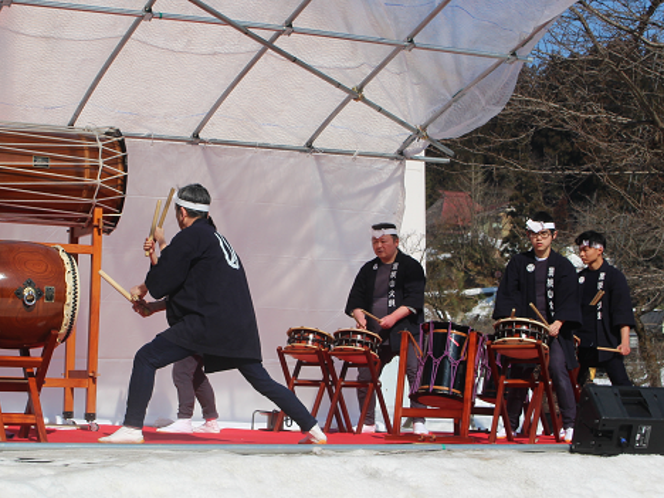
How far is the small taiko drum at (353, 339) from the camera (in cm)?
683.6
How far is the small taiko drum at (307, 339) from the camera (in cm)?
698.4
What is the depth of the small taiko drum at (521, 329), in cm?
631.6
